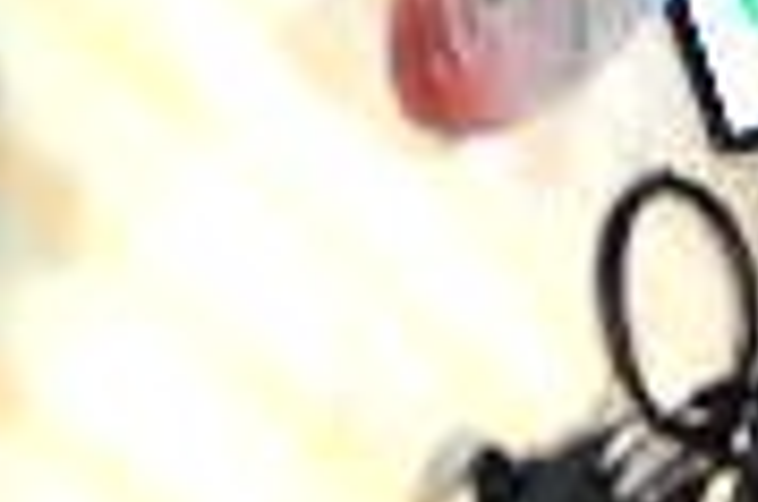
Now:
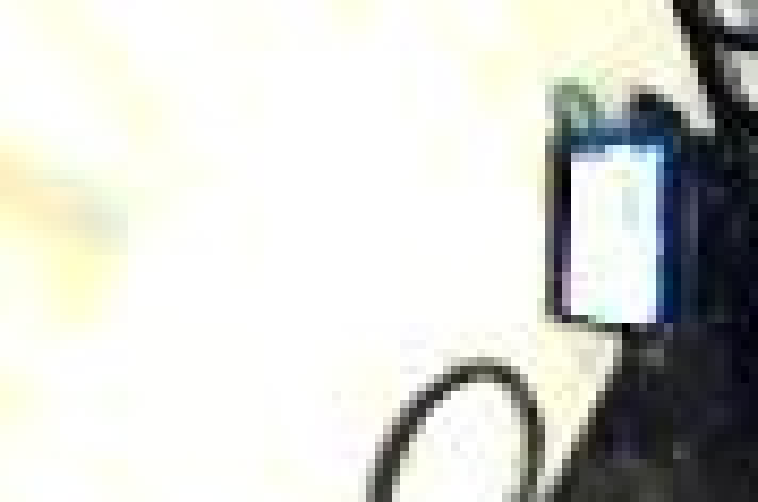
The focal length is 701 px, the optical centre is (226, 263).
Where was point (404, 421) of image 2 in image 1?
[611, 229]
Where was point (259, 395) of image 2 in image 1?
[478, 169]
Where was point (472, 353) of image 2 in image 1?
[652, 168]
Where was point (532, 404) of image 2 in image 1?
[728, 220]
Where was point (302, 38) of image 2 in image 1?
out of view
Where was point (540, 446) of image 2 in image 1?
[750, 266]
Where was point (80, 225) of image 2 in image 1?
[288, 3]
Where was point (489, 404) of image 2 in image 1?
[690, 219]
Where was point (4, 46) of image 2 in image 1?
out of view
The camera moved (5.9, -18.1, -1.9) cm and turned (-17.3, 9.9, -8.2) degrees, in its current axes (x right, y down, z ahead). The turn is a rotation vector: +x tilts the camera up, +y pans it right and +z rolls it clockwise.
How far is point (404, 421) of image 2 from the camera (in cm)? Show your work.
In image 1: (611, 229)
Lens distortion: too large to triangulate
Estimated depth ≈ 35.5 cm
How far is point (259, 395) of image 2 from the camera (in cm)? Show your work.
In image 1: (478, 169)
Lens distortion: too large to triangulate
Estimated depth ≈ 31.5 cm
